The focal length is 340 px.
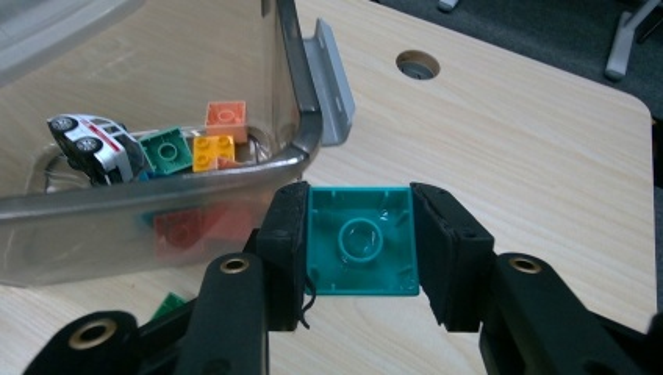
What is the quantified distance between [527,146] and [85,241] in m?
0.359

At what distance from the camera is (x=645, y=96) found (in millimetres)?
1333

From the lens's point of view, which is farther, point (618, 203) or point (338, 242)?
point (618, 203)

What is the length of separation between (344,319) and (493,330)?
0.177 metres

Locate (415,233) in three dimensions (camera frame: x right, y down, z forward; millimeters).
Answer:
(24, 13, 94)

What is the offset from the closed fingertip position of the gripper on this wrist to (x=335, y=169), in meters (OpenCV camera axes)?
(-0.004, -0.025, 0.184)

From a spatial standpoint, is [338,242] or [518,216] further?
[518,216]

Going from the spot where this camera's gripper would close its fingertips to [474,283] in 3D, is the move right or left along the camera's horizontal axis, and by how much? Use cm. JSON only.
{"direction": "right", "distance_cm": 2.3}

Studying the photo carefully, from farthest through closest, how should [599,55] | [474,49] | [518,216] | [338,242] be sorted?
[599,55], [474,49], [518,216], [338,242]

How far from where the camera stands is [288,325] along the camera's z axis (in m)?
0.079

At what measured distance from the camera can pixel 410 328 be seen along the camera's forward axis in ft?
0.768

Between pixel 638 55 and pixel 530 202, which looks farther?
pixel 638 55

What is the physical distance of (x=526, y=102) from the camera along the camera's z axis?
14.13 inches

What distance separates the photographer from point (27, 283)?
0.219 metres

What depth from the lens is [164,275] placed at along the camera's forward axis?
240 millimetres

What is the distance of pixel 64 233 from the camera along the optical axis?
0.518 feet

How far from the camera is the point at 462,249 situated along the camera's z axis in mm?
73

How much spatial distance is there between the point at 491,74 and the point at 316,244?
36.7 cm

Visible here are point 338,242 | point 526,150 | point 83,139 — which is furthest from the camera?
point 526,150

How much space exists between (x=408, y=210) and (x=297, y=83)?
0.098 meters

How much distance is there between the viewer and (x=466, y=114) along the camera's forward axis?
343mm

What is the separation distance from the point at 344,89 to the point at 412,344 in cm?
17.2

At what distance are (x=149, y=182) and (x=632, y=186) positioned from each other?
0.395m

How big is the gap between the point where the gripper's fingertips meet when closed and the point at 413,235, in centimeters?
2.4

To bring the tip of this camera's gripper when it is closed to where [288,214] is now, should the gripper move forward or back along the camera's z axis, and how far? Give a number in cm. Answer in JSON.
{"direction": "back", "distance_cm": 2.8}

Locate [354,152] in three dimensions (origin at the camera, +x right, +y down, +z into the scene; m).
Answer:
(0.022, -0.033, 0.307)

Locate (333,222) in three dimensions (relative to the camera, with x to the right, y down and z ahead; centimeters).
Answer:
(0.1, 1.0, 10.0)
